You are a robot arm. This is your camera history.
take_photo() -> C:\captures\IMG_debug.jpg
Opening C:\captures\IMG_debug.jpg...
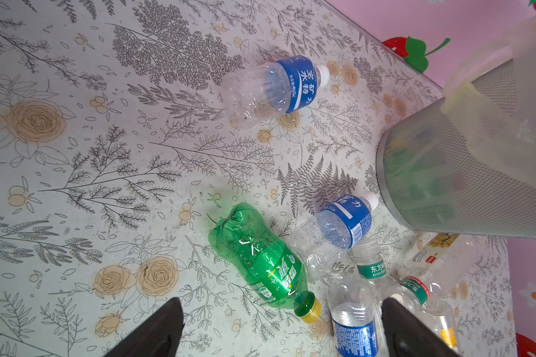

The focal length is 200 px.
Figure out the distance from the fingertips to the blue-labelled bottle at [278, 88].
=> about 9.0 inches
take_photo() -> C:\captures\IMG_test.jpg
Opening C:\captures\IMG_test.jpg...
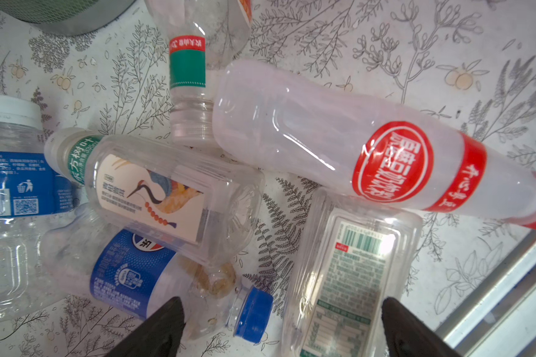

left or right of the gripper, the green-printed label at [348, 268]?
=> right
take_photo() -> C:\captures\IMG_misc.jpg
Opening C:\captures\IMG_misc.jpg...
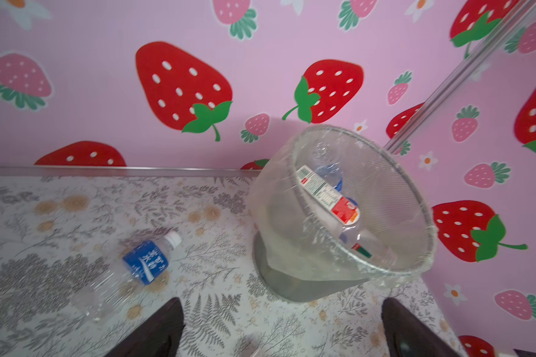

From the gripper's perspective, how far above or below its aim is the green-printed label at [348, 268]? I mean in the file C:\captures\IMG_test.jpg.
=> up 0.4 inches
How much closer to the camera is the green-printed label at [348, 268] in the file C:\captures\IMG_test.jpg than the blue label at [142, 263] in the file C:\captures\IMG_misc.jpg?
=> 9.6 inches
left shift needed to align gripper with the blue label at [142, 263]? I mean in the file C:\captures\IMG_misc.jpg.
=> yep
